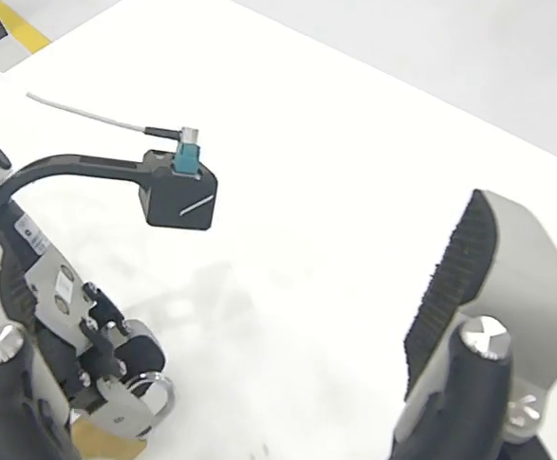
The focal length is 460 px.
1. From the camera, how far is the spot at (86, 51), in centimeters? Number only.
56.6
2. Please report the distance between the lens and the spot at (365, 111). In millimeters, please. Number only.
447
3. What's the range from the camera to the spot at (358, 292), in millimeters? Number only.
348
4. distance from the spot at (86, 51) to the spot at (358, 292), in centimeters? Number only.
47.5
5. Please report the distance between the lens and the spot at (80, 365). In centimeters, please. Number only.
22.4
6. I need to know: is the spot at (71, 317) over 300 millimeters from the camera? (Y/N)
N.
